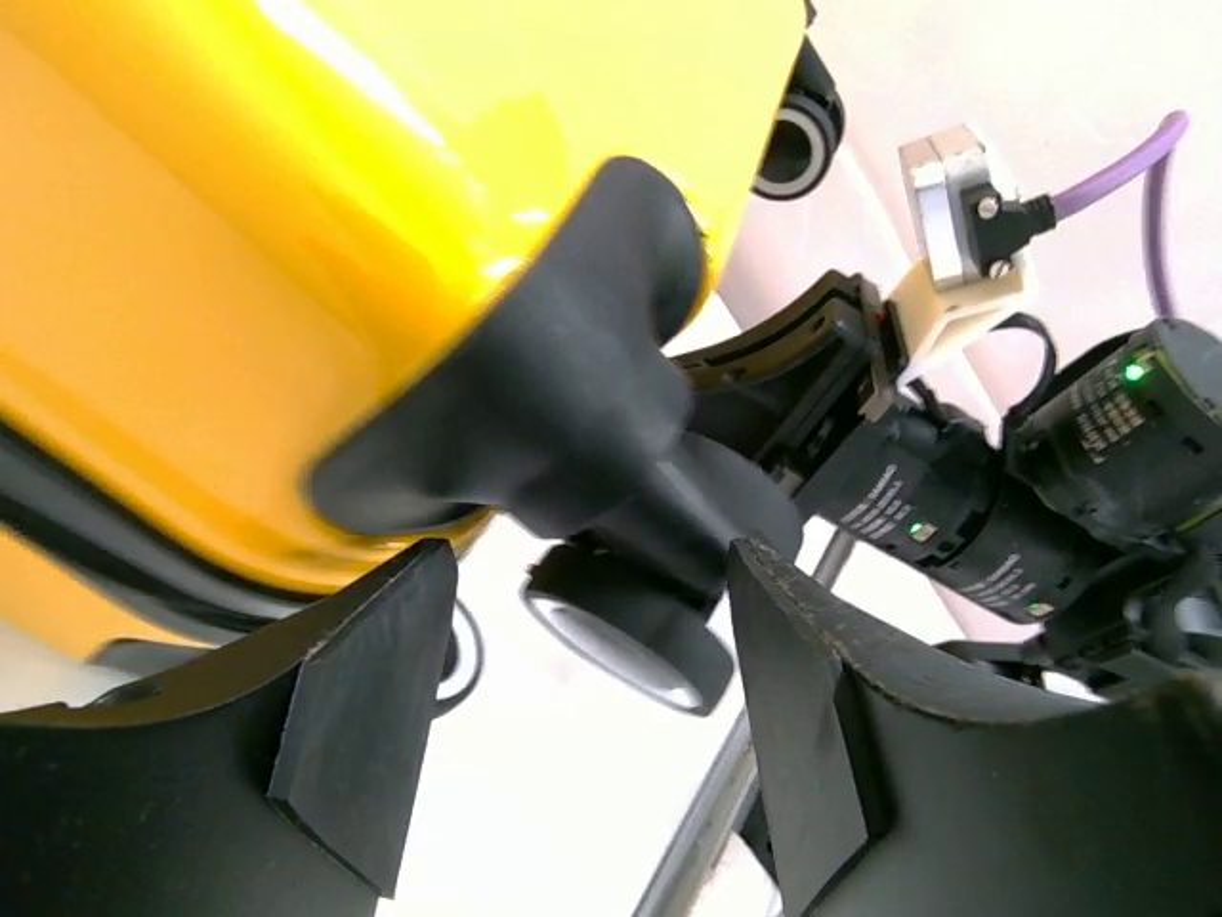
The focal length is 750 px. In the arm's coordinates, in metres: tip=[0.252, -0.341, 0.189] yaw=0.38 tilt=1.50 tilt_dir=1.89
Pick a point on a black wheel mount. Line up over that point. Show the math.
Black wheel mount: at (552, 411)
Spot straight below the gripper: (254, 725)
Offset right in the picture ≈ -0.025 m (measured in the arm's xy plane; from this camera angle, the point appears right of the landing spot)
Offset up in the picture ≈ 0.011 m
Picture right, in the arm's axes = (cos(yaw), sin(yaw)) = (cos(0.38), sin(0.38)) = (0.929, 0.371)
Picture up, in the arm's axes = (-sin(yaw), cos(yaw)) = (-0.371, 0.929)
Move = offset right × picture right + offset up × picture up = -0.025 × (0.929, 0.371) + 0.011 × (-0.371, 0.929) = (-0.027, 0.001) m
Target = tip + move = (0.252, -0.341) + (-0.027, 0.001) = (0.225, -0.340) m
Length of the move = √((-0.027)² + 0.001²) = 0.027 m
Lined up before moving (within 0.02 m)? 0.027 ≥ 0.02, so no
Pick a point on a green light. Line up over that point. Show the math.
Green light: at (1138, 371)
Spot straight below the gripper: (254, 725)
Offset right in the picture ≈ 0.145 m
Offset up in the picture ≈ 0.077 m
Picture right, in the arm's axes = (cos(yaw), sin(yaw)) = (cos(0.38), sin(0.38)) = (0.929, 0.371)
Picture up, in the arm's axes = (-sin(yaw), cos(yaw)) = (-0.371, 0.929)
Move = offset right × picture right + offset up × picture up = 0.145 × (0.929, 0.371) + 0.077 × (-0.371, 0.929) = (0.106, 0.125) m
Target = tip + move = (0.252, -0.341) + (0.106, 0.125) = (0.358, -0.216) m
Length of the move = √(0.106² + 0.125²) = 0.164 m
Lined up before moving (within 0.02 m)? 0.164 ≥ 0.02, so no
